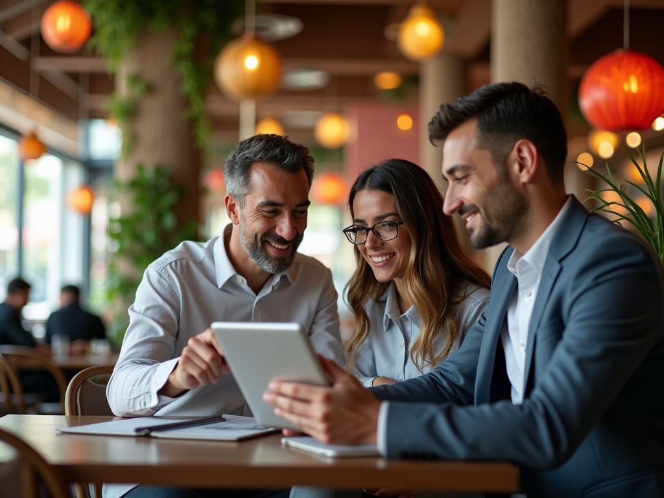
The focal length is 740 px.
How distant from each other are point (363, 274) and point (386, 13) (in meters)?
6.69

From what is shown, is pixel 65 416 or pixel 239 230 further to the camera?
pixel 239 230

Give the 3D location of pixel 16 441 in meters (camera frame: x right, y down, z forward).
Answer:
(-0.50, 0.30, 1.16)

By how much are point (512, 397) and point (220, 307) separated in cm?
93

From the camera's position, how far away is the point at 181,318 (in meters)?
2.16

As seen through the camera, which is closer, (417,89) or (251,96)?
(251,96)

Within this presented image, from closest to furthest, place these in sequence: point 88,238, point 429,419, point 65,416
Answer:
point 429,419 → point 65,416 → point 88,238

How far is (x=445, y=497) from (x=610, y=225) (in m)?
0.84

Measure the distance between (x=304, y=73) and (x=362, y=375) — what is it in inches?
298

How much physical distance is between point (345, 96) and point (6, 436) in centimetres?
1013

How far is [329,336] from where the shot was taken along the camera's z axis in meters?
2.39

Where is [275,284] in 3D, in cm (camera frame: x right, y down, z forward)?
(-17, 11, 228)

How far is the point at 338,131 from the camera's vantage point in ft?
28.4

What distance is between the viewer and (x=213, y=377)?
1.57 m

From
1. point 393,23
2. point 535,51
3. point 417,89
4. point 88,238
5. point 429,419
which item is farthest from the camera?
point 88,238

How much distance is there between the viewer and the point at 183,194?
206 inches

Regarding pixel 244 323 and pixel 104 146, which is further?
pixel 104 146

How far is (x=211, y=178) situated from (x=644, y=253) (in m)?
12.1

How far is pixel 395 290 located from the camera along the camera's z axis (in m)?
2.39

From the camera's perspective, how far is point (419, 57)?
5.50 metres

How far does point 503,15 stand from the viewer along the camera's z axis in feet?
13.5

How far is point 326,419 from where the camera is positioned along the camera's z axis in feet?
4.17

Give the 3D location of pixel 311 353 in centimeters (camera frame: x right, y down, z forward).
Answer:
(-4, 18, 126)
